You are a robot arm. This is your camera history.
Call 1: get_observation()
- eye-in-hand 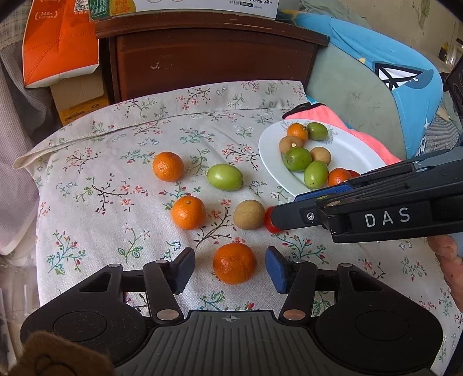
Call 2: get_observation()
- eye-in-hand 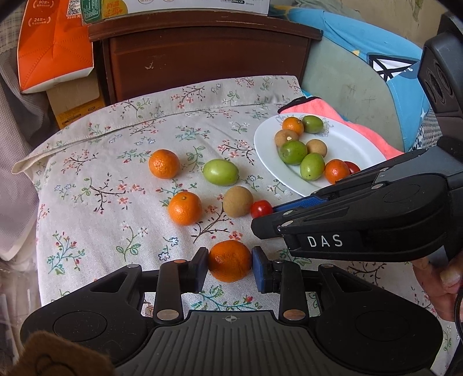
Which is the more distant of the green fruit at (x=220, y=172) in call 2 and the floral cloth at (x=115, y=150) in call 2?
the floral cloth
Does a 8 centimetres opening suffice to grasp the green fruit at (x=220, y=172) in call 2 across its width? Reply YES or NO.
YES
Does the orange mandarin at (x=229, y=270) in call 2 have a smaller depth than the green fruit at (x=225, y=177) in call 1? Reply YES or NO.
YES
